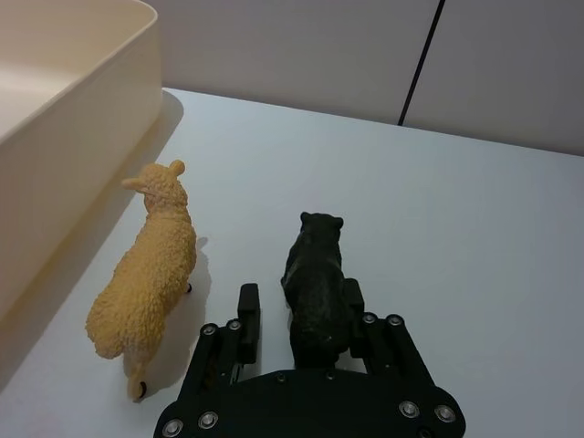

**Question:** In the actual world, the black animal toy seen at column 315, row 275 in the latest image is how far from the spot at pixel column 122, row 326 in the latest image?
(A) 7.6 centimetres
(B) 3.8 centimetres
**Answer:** A

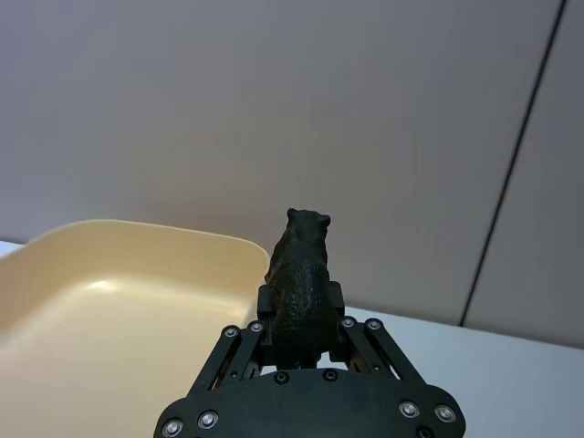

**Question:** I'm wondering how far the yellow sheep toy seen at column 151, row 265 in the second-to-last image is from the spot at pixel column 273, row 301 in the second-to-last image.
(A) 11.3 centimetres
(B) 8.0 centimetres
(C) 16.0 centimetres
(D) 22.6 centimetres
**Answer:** B

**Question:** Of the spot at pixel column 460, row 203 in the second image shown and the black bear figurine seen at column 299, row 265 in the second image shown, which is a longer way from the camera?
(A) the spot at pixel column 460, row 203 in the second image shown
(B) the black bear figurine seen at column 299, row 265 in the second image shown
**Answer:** A

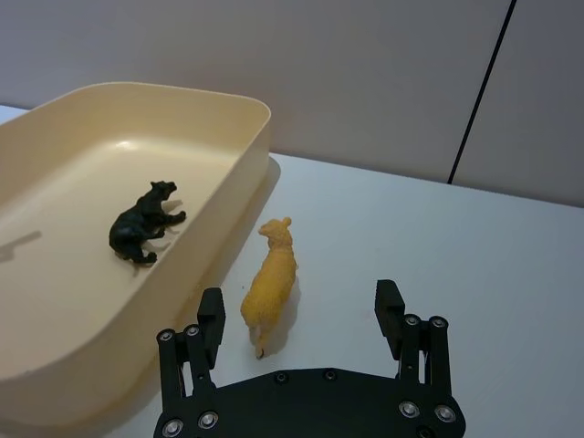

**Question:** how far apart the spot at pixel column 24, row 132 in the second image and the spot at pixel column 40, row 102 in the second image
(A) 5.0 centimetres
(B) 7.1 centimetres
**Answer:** A

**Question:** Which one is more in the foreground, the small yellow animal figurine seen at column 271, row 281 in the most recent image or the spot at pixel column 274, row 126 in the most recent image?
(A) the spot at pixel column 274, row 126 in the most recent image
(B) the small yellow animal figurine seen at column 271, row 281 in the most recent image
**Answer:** B

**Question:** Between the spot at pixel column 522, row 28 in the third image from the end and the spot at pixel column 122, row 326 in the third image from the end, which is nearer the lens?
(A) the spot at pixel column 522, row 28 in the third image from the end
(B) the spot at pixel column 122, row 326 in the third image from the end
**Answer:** B

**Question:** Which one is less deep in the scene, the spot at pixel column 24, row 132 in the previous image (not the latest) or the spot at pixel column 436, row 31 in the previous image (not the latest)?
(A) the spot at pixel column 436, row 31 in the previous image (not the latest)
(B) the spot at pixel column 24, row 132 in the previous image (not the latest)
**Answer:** A

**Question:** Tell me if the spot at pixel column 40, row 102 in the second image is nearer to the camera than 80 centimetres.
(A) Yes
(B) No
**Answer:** A

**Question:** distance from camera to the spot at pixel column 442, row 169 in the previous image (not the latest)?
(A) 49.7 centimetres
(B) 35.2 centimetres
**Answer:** B

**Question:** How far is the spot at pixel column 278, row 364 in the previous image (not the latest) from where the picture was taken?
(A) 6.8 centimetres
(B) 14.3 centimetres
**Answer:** B

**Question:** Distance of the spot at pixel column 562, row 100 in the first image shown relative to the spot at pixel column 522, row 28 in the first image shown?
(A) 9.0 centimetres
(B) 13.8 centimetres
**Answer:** A

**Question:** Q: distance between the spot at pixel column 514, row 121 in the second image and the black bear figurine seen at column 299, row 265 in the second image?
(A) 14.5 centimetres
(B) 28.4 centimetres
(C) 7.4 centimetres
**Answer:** B

